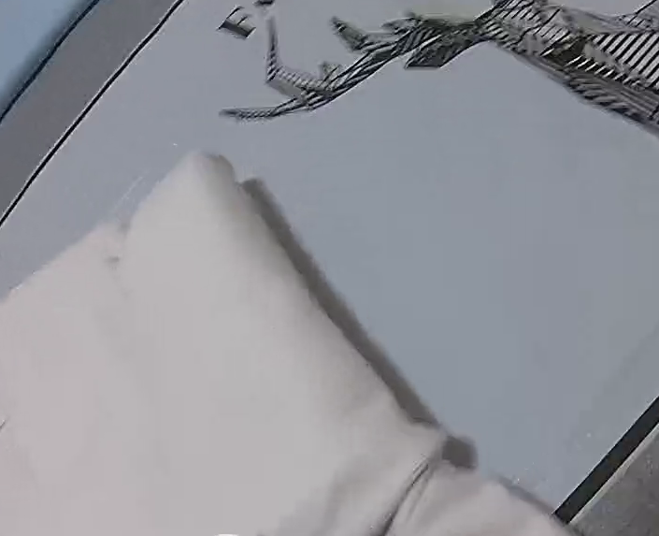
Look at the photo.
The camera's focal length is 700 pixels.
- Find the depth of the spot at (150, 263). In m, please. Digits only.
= 0.216
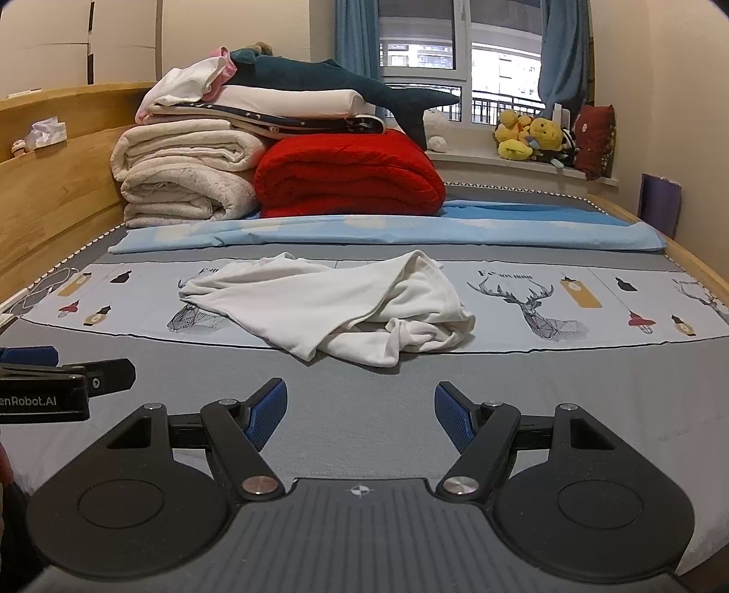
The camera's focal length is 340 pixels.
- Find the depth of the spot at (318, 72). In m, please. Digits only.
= 0.952
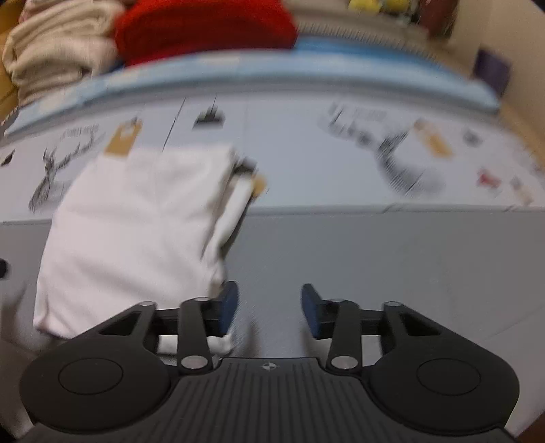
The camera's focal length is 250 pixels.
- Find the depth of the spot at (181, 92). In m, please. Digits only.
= 0.496
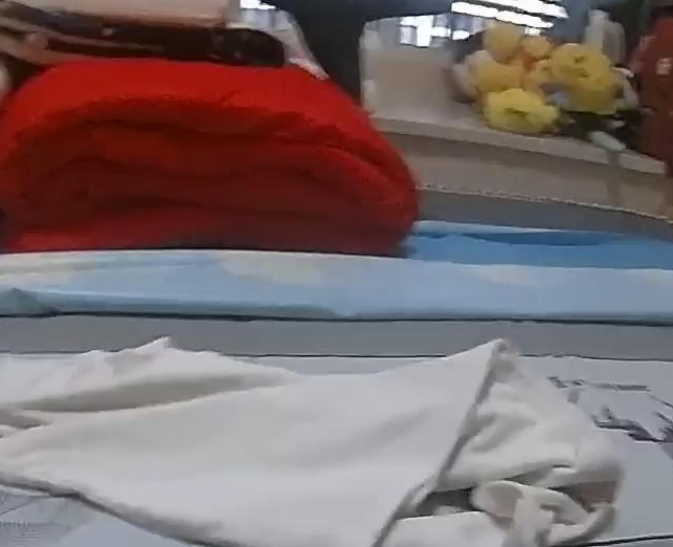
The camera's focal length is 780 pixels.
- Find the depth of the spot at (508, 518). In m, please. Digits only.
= 0.488
